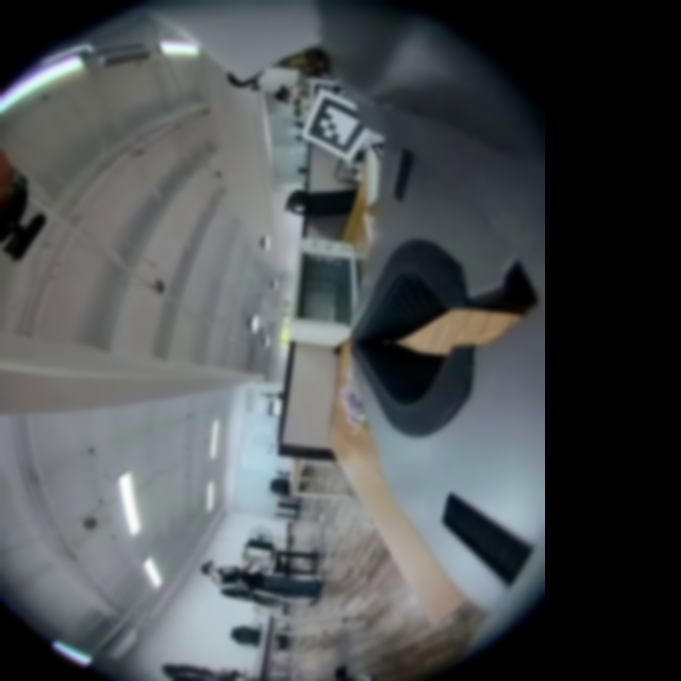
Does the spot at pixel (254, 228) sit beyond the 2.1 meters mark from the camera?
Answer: Yes
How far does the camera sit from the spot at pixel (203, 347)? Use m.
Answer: 4.43
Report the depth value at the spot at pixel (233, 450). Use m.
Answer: 4.71
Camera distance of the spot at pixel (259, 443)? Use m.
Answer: 4.74
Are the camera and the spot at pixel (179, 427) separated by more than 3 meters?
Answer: Yes
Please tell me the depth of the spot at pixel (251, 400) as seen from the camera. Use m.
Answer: 5.16
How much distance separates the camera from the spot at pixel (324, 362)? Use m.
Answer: 0.80
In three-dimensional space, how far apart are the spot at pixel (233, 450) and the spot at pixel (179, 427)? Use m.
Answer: 2.08
